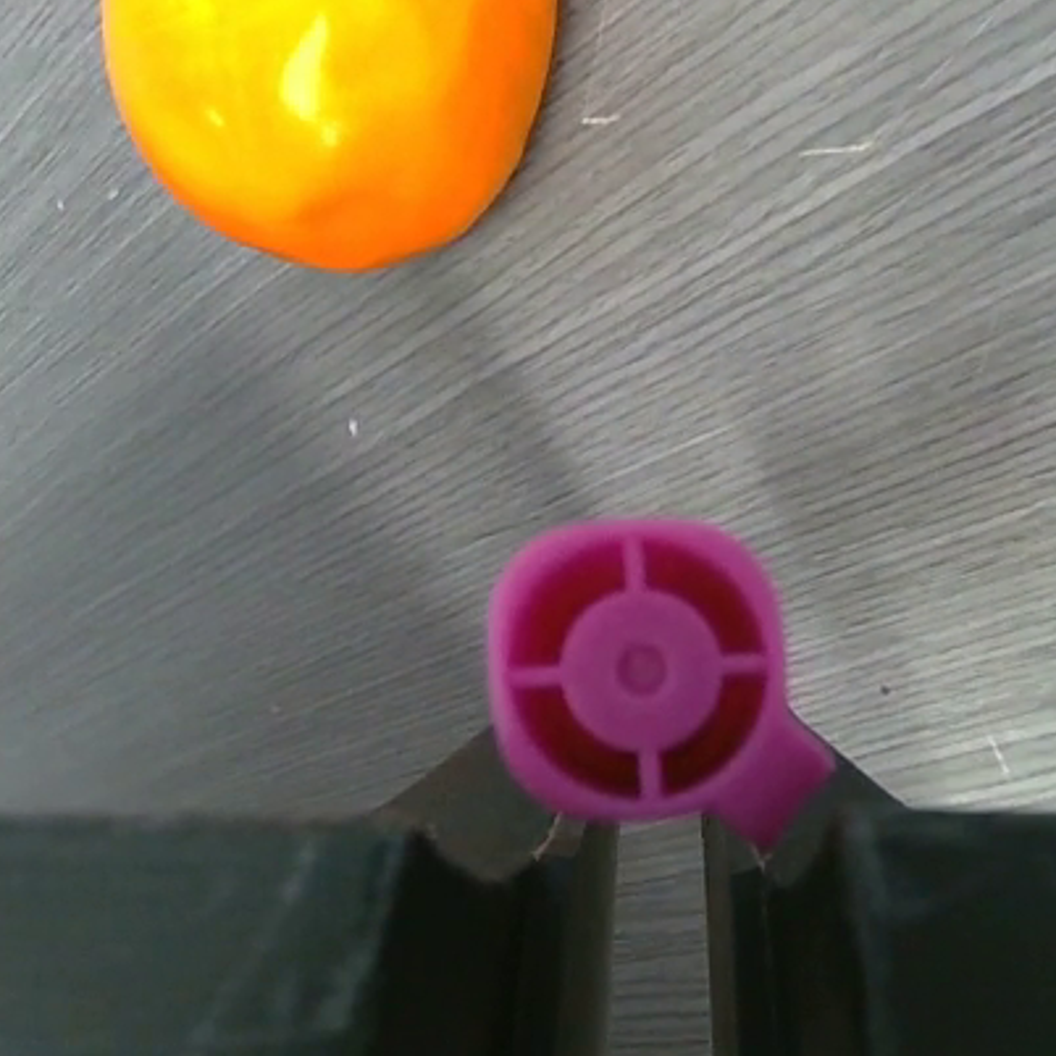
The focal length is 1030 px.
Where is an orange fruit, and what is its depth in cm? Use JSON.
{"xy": [329, 53], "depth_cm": 15.6}
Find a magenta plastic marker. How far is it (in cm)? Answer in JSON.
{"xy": [639, 684], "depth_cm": 6.3}
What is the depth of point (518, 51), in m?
0.173
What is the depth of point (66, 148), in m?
0.262
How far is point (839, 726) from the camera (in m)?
0.208
